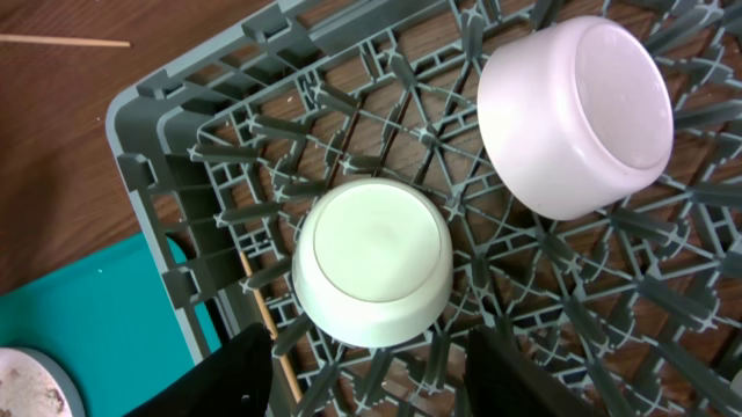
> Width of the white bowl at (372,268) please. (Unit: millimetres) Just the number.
100
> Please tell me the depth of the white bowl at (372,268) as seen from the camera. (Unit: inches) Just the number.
9.1
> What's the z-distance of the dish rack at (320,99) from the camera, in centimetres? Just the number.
24.8
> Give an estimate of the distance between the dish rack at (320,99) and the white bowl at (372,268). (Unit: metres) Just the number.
0.115
